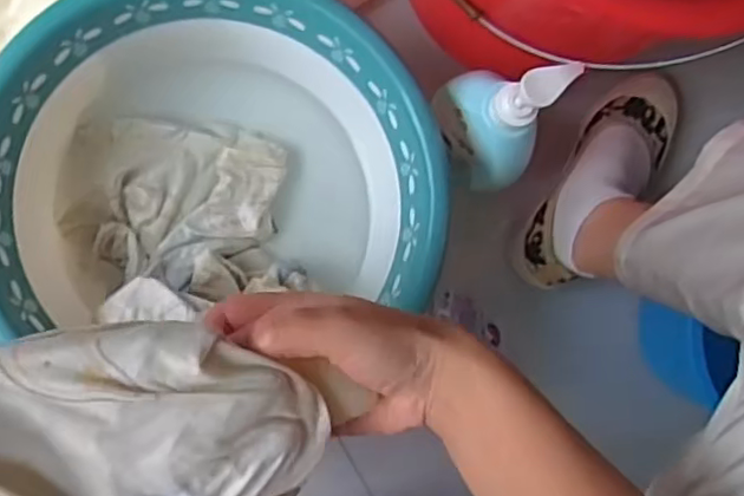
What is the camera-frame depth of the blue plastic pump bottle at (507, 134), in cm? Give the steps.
Edges: (583, 65), (471, 188)
Actual size parallel to the image plane ≈ 13.8 cm
Size in pixels = sqrt((583 - 471)^2 + (188 - 65)^2) = 166 px
Focal length ≈ 740 px
Depth = focal length * actual size / size in pixels = 740 * 13.8 / 166 = 61.5 cm
